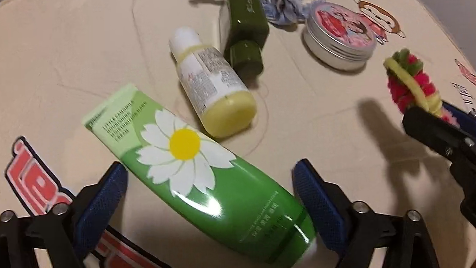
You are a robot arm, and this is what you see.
Suppose the planner mirrors the frame horizontally. Which side, left or right, holds the pink cartoon lid?
1. right
2. left
Answer:
2.
Sweeping the small yellow plastic bottle at [223, 104] closer to the pink cartoon lid: fingers go on which side of the small yellow plastic bottle at [223, 104], right or left, in the camera view?
1. right
2. left
Answer:
2.
